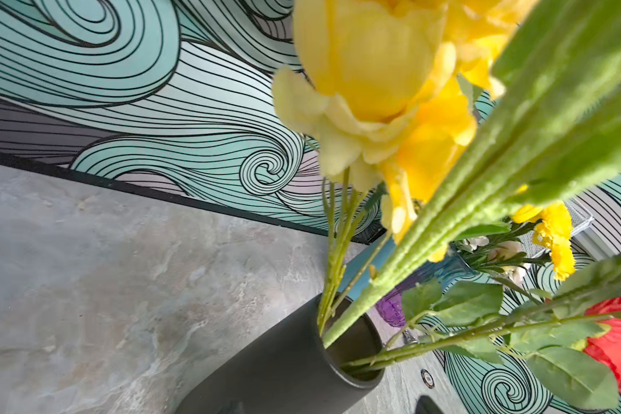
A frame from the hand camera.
If this photo were flipped left-to-right, on which side would the leaf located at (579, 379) appear, right or left?
=> left
Told to pick the object farther right in the photo, which should the robot choose: the leaf or the black vase?
=> the leaf
